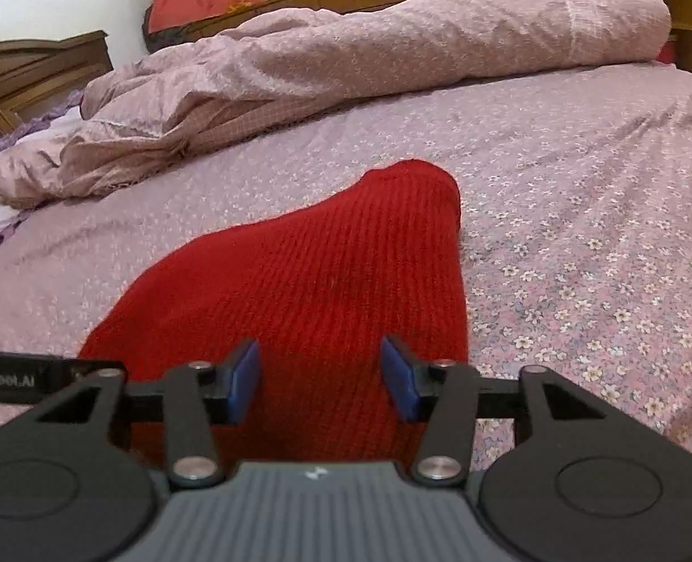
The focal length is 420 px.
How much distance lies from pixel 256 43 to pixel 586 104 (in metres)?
0.574

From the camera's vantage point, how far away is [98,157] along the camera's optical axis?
71.3 cm

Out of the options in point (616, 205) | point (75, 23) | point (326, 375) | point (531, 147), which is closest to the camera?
point (326, 375)

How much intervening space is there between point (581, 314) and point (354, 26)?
63.2cm

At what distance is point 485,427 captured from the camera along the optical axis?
0.652 ft

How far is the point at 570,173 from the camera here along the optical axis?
0.350m

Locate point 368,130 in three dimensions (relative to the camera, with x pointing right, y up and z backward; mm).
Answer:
(35, 224, -594)

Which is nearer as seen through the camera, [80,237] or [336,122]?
[80,237]

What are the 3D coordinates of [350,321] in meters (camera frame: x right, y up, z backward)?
(0.002, -0.017, -0.172)

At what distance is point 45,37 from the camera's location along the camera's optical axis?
133.9 centimetres

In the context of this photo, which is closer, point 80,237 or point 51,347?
point 51,347

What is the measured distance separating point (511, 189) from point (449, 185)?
0.097 metres

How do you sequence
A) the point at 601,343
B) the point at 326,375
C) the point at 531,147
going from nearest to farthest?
the point at 326,375, the point at 601,343, the point at 531,147

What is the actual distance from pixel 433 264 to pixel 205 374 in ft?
0.487

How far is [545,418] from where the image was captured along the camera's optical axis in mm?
70

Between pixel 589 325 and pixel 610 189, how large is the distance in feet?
0.530

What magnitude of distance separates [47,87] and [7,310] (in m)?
1.548

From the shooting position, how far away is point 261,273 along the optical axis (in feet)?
0.693

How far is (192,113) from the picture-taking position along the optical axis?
0.677 meters

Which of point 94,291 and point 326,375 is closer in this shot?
point 326,375

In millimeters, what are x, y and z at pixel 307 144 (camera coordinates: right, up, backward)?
(-58, 207, -608)

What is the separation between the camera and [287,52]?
646 millimetres

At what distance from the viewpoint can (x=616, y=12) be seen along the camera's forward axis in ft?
1.804
